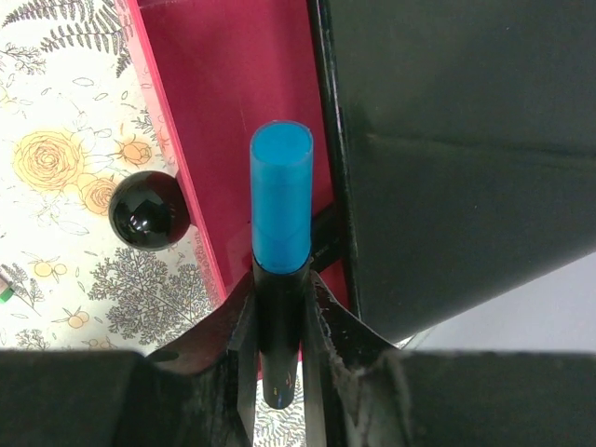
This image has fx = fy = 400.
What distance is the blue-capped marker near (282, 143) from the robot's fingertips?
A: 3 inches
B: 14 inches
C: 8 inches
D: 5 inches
A
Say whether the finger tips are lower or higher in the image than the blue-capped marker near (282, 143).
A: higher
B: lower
B
